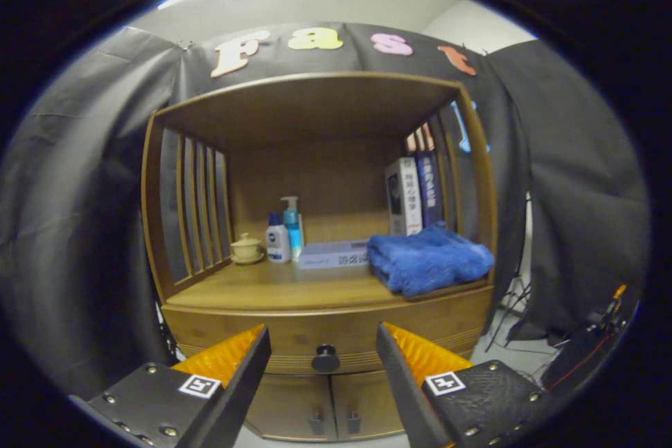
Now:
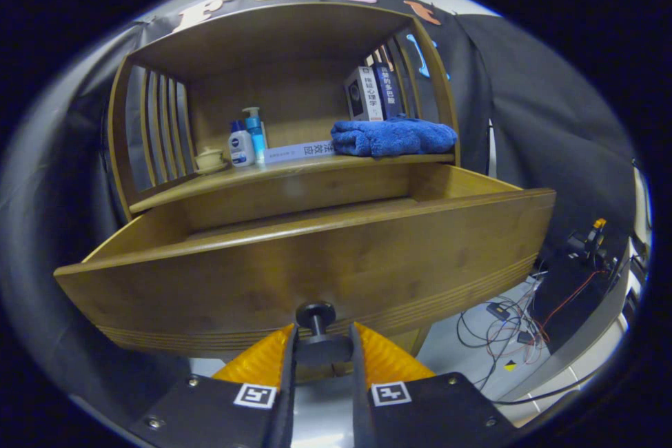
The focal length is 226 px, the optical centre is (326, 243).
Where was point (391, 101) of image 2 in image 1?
[431, 204]
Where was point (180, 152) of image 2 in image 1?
[217, 235]
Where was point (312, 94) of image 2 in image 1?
[352, 185]
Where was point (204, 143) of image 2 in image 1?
[242, 227]
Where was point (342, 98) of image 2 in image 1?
[382, 189]
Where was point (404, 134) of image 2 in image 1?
[439, 273]
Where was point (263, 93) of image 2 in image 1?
[302, 176]
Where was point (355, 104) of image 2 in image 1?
[395, 202]
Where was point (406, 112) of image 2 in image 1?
[445, 218]
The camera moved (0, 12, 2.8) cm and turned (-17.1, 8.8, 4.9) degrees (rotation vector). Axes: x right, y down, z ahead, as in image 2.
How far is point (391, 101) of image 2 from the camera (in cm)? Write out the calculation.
Match in image 1: (431, 204)
Lens distortion: too large to triangulate
Estimated depth ≈ 39.2 cm
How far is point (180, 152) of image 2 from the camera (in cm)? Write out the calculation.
Match in image 1: (217, 235)
Lens distortion: too large to triangulate
Estimated depth ≈ 43.0 cm
